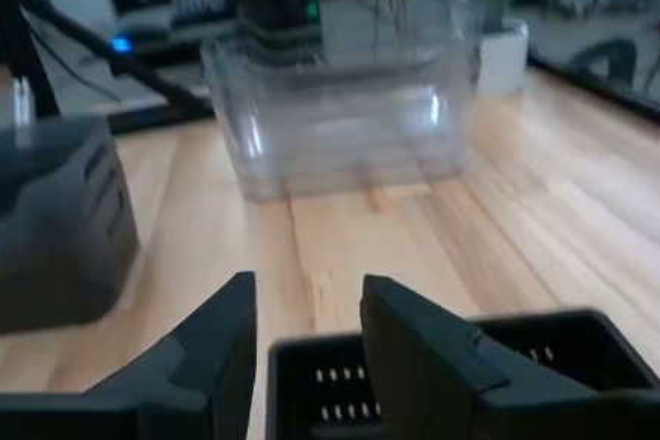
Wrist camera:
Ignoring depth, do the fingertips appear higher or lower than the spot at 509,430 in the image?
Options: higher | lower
higher
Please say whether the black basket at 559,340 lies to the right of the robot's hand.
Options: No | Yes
Yes
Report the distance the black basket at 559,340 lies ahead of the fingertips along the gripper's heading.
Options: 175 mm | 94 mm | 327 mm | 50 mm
94 mm
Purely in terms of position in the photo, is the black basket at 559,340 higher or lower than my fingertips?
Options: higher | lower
lower
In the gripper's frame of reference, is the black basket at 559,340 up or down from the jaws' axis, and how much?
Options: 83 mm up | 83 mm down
83 mm down
